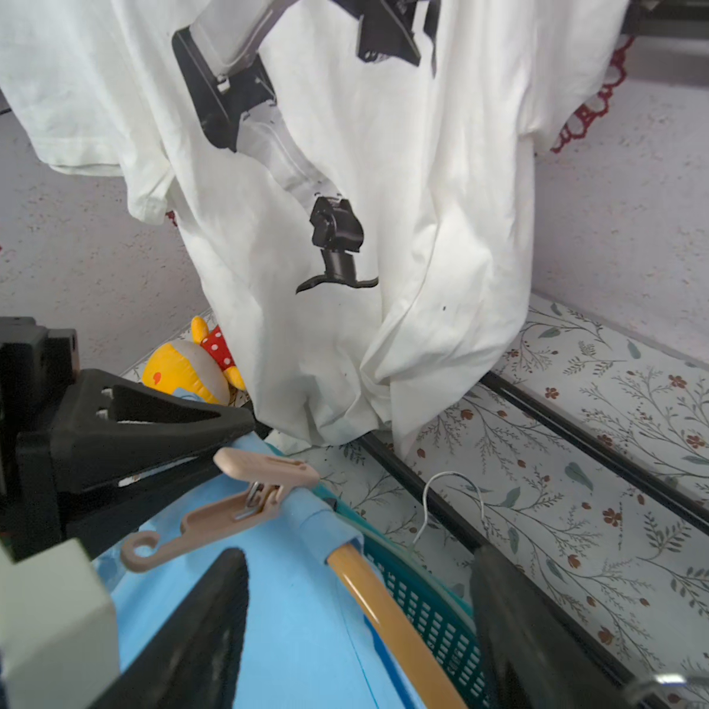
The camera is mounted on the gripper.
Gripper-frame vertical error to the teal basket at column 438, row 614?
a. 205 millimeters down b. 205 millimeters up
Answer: a. 205 millimeters down
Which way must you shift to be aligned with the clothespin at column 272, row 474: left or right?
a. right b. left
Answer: b. left
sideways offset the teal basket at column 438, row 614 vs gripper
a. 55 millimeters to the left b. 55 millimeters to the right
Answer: b. 55 millimeters to the right
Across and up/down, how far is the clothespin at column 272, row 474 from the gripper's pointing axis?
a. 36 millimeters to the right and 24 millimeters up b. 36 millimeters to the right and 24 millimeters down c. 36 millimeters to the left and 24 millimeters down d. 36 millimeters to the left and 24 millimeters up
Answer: c. 36 millimeters to the left and 24 millimeters down
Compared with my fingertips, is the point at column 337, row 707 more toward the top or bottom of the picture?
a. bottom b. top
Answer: a. bottom
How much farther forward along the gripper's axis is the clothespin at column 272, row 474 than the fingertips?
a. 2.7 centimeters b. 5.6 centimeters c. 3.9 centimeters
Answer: b. 5.6 centimeters
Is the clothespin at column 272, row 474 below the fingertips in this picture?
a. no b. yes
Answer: a. no
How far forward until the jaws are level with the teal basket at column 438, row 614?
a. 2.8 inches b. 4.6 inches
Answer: b. 4.6 inches
